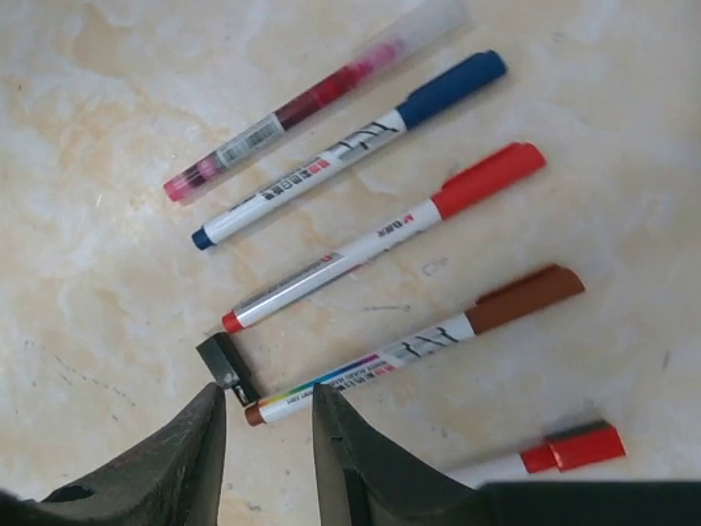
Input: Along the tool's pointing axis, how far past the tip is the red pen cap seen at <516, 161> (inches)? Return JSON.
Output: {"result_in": 3.4}
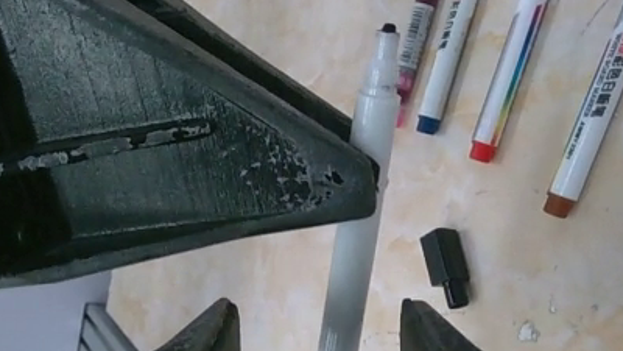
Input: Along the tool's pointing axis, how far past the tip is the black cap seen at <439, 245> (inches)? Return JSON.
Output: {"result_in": 3.2}
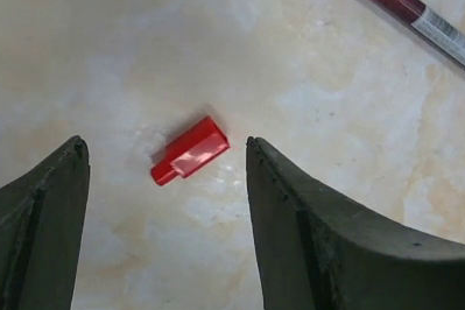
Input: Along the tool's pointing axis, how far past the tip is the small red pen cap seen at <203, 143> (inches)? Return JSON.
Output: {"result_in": 0.7}
